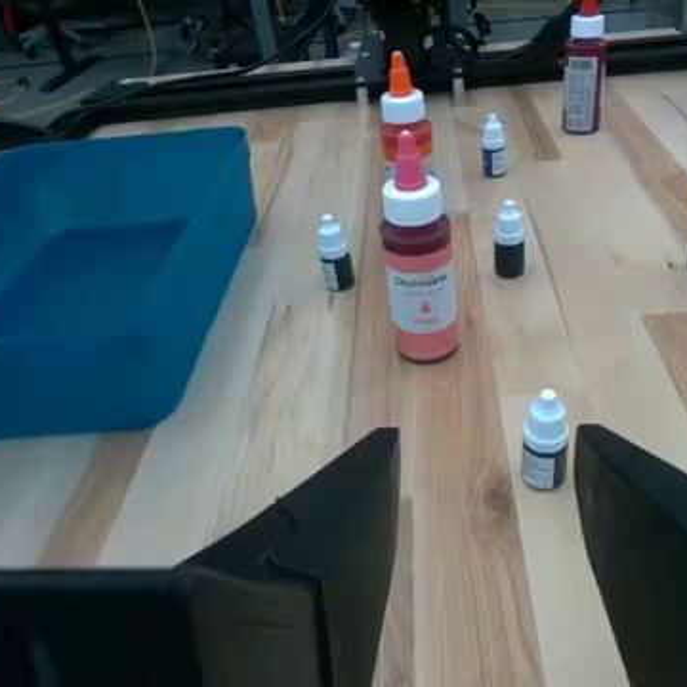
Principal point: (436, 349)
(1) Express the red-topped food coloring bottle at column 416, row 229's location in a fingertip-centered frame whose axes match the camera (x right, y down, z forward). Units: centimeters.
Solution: (-1.9, -7.5, 17.9)
